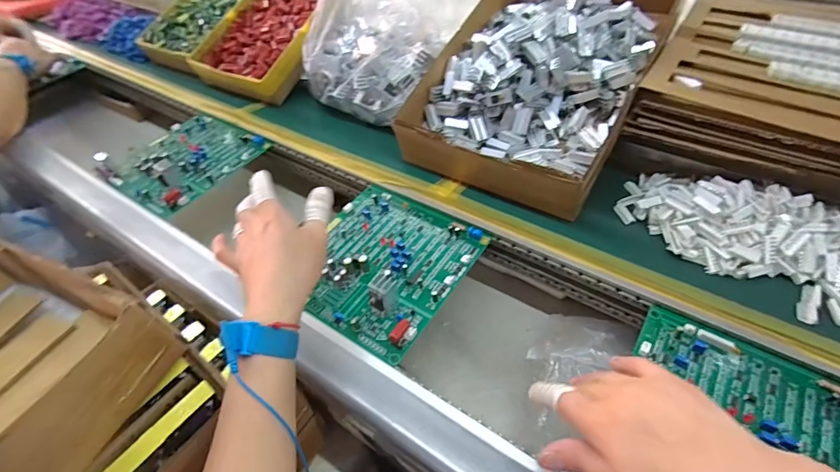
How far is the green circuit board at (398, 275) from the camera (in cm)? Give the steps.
Edges: (429, 207), (345, 336)
Actual span ≈ 16.6 cm
Span in the image = √((429 - 345)² + (336 - 207)²) = 154 px
Focal length ≈ 420 px
Depth = focal length · actual span / span in the image = 420 · 16.6 / 154 = 45.3 cm
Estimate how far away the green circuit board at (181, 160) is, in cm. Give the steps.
Edges: (119, 191), (261, 137)
Actual span ≈ 22.2 cm
Span in the image = √((261 - 119)² + (191 - 137)²) = 152 px
Depth = focal length · actual span / span in the image = 420 · 22.2 / 152 = 61.3 cm
